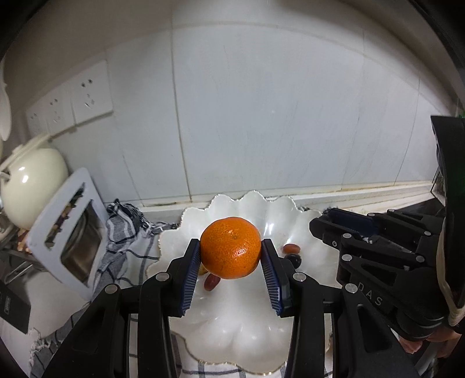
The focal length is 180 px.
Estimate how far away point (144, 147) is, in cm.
26.4
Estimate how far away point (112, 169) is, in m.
0.278
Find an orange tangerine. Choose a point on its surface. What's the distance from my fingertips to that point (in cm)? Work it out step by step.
Where the fingertips would meet: pixel (230, 244), depth ≈ 13.1 cm
Orange tangerine: pixel (231, 247), depth ≈ 10.5 cm
Forward = object depth − fingertip depth = 10.5 − 13.1 = -2.6 cm
Right of the fingertips ≈ 0.1 cm
Down from the fingertips ≈ -0.5 cm
Distance = √(forward² + right² + down²) = √((-2.6)² + 0.1² + (-0.5)²) = 2.6 cm
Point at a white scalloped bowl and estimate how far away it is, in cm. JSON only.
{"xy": [241, 329], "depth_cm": 19.0}
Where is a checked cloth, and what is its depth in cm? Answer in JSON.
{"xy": [122, 235], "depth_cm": 28.0}
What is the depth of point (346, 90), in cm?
22.5
